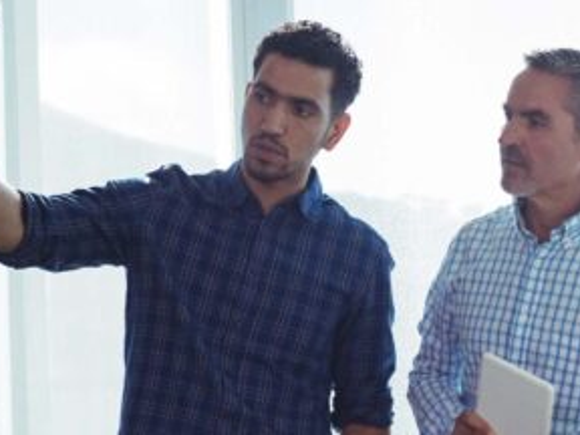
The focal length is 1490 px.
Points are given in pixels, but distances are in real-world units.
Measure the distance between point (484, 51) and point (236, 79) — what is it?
0.59 metres

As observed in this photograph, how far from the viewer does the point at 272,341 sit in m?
2.42

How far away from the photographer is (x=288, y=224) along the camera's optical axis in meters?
2.50

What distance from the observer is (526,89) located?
263 cm

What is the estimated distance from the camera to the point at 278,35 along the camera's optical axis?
2565 mm

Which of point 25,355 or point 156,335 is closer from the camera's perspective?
point 156,335

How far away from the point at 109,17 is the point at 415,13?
0.69 m

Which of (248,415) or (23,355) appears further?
(23,355)

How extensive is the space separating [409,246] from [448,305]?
66cm

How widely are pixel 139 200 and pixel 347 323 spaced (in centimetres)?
41

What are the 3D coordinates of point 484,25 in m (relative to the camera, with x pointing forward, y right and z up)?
(3.24, 0.42, 0.42)

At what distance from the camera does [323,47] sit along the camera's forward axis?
256cm

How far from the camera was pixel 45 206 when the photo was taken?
7.59ft

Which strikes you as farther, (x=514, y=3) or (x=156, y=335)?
(x=514, y=3)

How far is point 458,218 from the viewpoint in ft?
10.8

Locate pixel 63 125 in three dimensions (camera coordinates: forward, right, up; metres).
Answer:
(3.31, -0.50, 0.20)

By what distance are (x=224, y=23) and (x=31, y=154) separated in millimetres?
589

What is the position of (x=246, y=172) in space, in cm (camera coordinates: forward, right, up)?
(250, -7, 8)

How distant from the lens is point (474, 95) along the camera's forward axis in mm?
3238

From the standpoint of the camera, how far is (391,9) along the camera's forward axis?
334 centimetres

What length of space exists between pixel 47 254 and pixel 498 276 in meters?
0.78
